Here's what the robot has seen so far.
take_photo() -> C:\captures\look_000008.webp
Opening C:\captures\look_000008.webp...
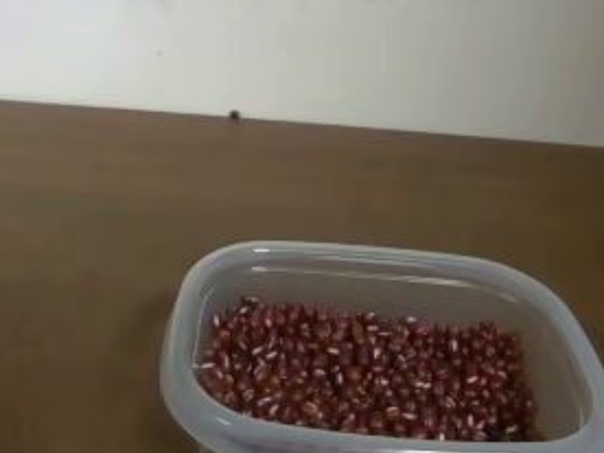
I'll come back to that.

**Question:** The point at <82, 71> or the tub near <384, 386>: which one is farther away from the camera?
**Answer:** The point at <82, 71>.

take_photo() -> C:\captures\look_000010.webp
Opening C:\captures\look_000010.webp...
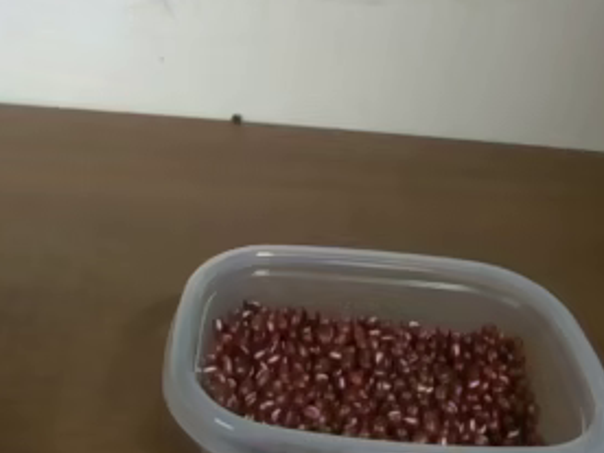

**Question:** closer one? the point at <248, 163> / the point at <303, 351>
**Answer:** The point at <303, 351>.

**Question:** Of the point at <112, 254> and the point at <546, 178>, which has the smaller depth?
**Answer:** The point at <112, 254>.

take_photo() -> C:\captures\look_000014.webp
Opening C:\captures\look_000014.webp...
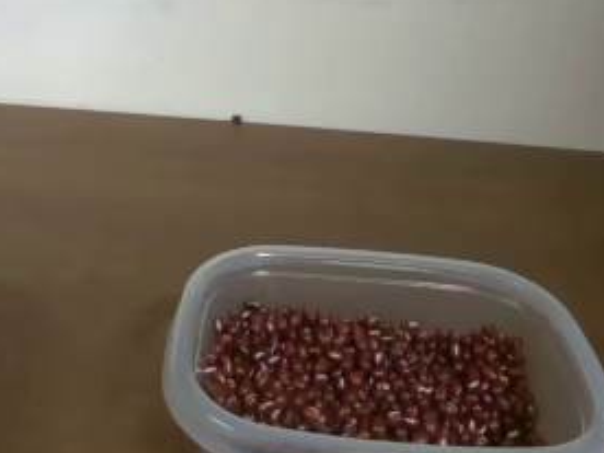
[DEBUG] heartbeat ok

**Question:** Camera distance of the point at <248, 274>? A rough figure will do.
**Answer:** About 311 millimeters.

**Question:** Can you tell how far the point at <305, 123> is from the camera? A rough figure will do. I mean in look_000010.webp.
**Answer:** About 631 millimeters.

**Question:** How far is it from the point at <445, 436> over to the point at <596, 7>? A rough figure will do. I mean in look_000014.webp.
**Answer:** About 445 millimeters.

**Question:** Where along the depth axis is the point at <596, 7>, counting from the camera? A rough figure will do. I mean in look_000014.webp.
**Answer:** About 587 millimeters.

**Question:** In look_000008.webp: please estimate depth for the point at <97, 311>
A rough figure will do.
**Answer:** About 381 millimeters.

